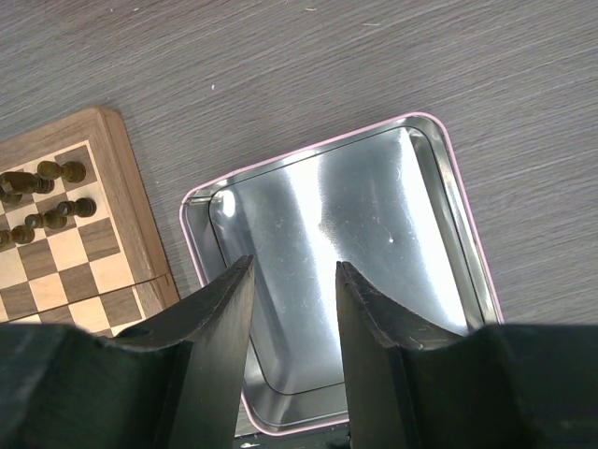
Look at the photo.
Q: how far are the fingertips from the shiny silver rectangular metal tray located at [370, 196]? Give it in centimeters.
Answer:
14.8 cm.
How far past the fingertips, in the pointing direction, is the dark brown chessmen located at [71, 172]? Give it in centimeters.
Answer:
12.9 cm.
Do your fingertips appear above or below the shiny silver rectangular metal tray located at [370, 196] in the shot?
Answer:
Below.
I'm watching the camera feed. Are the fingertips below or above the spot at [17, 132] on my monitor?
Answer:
Below.
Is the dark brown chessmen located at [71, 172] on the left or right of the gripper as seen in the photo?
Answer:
Left.
